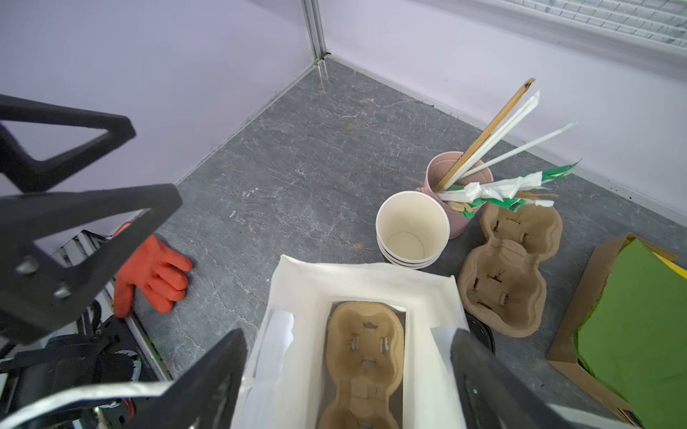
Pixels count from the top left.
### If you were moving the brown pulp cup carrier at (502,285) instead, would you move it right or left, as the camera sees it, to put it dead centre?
Left

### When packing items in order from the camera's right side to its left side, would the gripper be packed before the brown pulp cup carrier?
No

